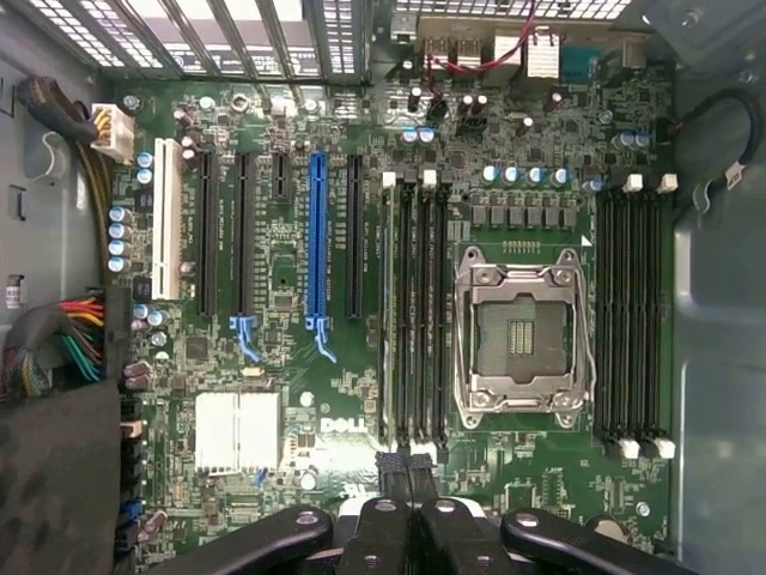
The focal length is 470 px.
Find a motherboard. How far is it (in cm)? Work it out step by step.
Pixel: (402, 264)
Endpoints: (131, 324), (671, 306)
Span in the image = sqrt((671 - 131)**2 + (324 - 306)**2) = 540 px
True span ~ 30.7 cm
Depth = focal length * true span / span in the image = 470 * 30.7 / 540 = 26.7 cm
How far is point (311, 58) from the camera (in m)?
0.243
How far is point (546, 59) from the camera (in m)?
0.246
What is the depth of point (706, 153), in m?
0.253
